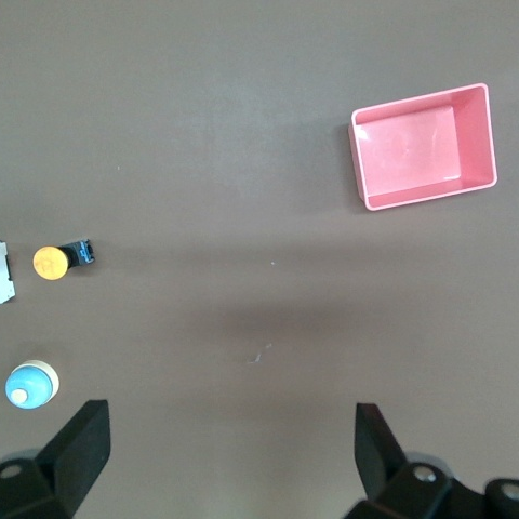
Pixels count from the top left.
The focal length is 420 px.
Input: Based on the wrist camera image, which vertical direction must the end effector shift to point directly at the yellow button?
Output: up
Input: Say whether the pink box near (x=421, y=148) is less than 20 cm from the pincer tips. Answer yes or no.
Output: no
Input: Along the approach direction, how far is the yellow button past the fingertips, in cm?
Output: 31.7 cm
Input: Compute the lateral displacement of the yellow button from the center of the fingertips. Measure in cm.
Output: left: 22.9 cm
